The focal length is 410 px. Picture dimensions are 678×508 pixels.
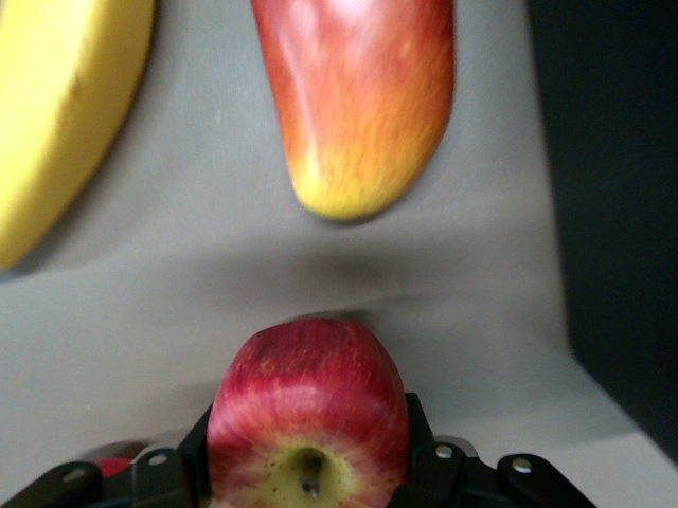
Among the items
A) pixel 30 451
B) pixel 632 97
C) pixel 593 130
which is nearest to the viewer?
pixel 632 97

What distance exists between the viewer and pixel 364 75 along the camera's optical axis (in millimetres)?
111

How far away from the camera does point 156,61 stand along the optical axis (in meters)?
0.16

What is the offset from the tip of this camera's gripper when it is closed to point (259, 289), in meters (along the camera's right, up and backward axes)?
(-0.026, 0.049, -0.015)

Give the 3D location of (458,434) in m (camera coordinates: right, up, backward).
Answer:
(0.055, -0.084, -0.195)

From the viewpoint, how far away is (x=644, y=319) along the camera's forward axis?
125 millimetres

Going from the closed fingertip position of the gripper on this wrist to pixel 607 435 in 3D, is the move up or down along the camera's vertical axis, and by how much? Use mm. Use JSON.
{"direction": "down", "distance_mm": 23}

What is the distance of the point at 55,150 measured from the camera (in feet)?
0.45

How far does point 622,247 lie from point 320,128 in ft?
0.33

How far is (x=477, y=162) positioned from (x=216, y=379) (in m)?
0.15

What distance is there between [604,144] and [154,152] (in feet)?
0.54

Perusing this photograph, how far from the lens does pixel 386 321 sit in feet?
0.60

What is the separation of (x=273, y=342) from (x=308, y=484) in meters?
0.05

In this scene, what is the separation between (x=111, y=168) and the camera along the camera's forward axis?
16.8cm

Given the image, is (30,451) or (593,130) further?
(30,451)

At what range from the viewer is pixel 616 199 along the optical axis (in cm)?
12.6

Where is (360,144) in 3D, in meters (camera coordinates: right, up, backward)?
(0.005, 0.033, -0.119)

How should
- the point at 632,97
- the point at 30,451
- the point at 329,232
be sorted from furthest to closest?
the point at 30,451
the point at 329,232
the point at 632,97

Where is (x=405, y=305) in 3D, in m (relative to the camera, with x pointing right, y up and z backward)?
(0.028, -0.021, -0.181)

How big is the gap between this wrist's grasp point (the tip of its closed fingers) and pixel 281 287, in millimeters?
54

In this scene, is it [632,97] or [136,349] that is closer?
[632,97]

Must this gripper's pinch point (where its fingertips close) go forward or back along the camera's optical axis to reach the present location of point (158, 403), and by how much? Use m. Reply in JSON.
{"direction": "forward", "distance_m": 0.026}

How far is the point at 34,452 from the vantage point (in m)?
0.20

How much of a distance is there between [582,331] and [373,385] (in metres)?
0.10

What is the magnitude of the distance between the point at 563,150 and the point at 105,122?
0.565ft

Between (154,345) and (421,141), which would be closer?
(421,141)

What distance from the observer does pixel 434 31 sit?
0.11 m
